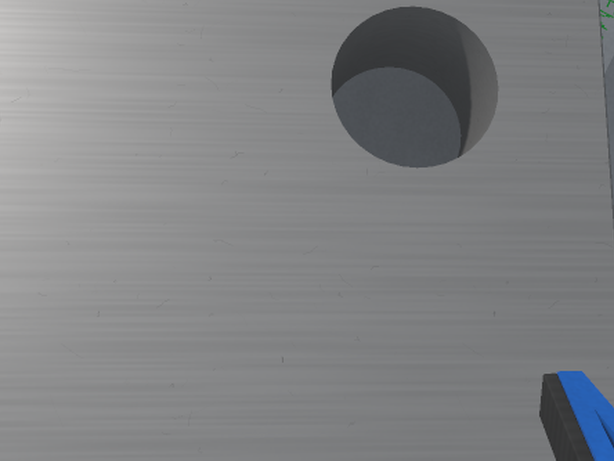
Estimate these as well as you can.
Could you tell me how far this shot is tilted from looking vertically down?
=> 9°
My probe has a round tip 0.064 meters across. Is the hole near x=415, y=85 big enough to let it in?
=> no
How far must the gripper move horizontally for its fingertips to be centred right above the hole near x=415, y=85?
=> 0.061 meters
